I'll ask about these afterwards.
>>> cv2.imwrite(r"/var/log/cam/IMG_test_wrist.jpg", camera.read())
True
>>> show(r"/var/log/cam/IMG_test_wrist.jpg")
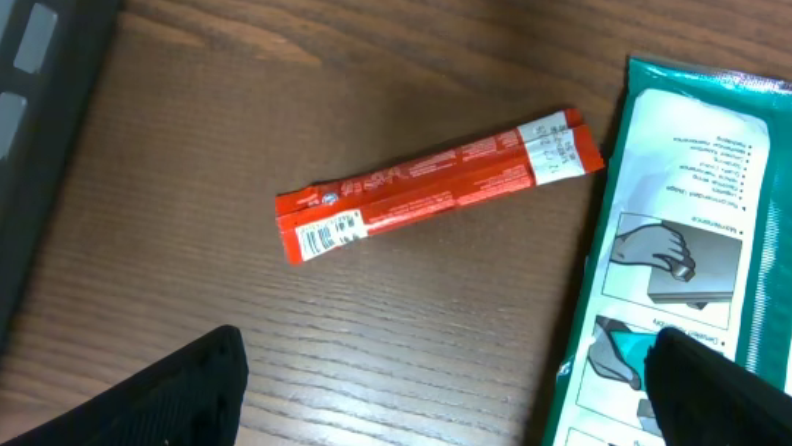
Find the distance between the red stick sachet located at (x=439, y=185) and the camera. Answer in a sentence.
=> The red stick sachet located at (x=439, y=185) sits 22.5 cm from the camera.
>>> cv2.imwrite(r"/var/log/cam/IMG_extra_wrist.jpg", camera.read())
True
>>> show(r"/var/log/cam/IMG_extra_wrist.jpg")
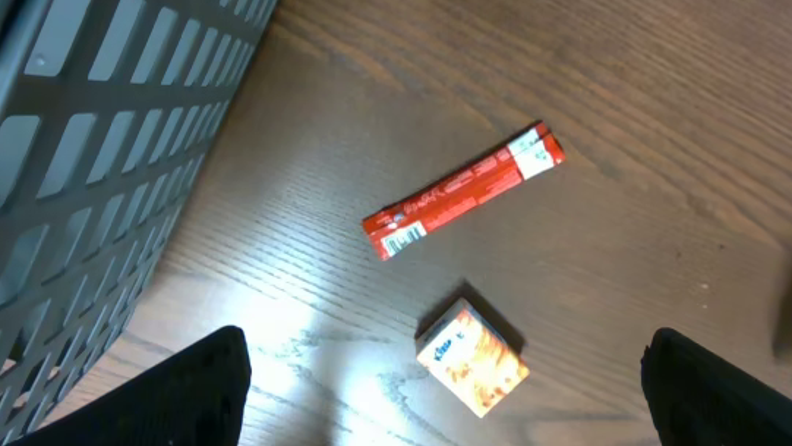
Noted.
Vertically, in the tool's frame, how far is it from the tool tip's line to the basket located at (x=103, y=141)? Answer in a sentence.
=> The up/down offset of the basket located at (x=103, y=141) from the tool axis, in the gripper's frame, is 1.9 cm up.
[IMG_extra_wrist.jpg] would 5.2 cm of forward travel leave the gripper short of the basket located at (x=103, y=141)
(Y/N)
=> Y.
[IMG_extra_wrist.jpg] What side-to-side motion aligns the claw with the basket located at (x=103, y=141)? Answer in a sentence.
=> In the left-right direction, the basket located at (x=103, y=141) is displaced from the claw by 10.8 cm to the left.
